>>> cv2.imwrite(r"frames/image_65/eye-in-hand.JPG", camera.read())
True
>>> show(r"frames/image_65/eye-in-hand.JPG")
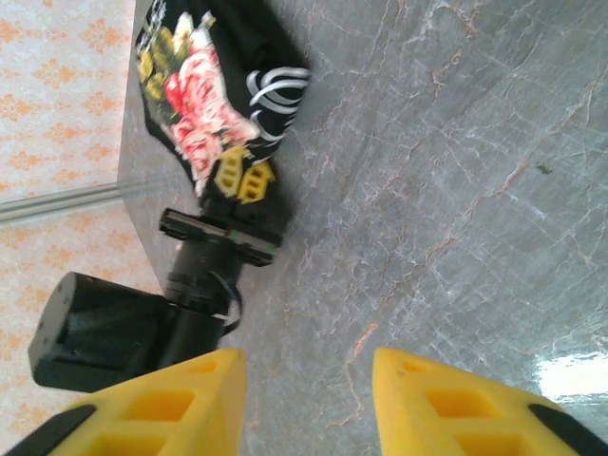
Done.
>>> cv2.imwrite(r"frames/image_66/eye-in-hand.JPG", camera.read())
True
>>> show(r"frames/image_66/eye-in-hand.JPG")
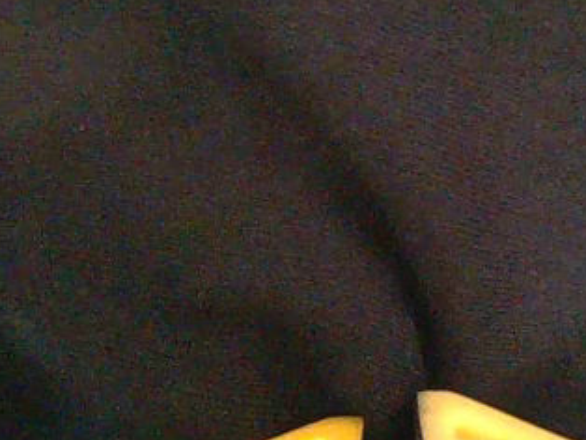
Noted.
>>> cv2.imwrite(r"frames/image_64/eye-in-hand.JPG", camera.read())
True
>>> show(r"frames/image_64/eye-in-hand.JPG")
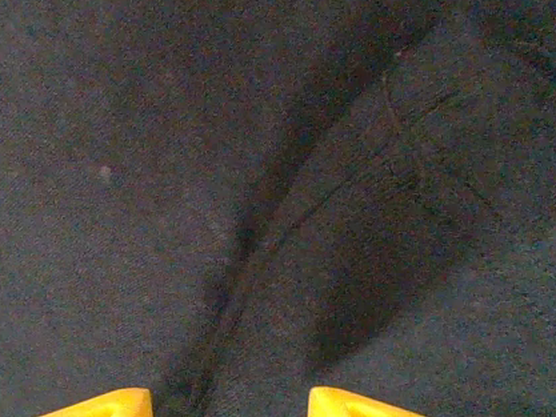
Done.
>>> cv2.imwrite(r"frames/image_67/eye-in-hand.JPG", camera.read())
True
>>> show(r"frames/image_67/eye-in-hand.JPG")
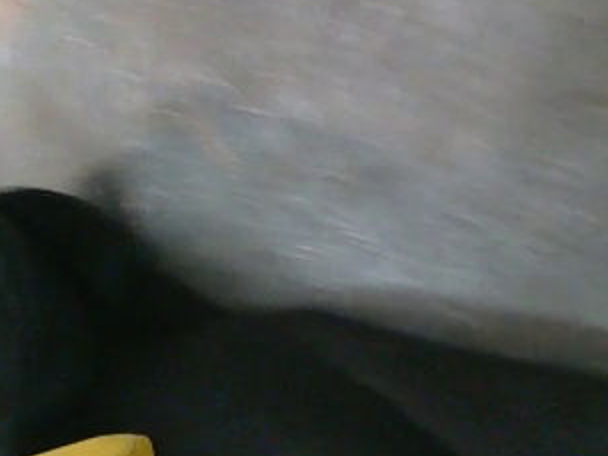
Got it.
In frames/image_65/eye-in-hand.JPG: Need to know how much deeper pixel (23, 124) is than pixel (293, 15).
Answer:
32.6 cm
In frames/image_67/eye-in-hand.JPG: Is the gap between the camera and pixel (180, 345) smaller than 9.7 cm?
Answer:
nope
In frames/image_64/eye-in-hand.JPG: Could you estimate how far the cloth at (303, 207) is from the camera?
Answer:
11.6 cm
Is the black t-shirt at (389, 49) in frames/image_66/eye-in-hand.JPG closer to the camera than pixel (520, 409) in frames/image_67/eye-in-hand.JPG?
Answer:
yep
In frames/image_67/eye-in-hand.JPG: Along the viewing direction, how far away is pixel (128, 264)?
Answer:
17.7 cm
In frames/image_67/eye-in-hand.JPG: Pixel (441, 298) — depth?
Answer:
11.3 cm
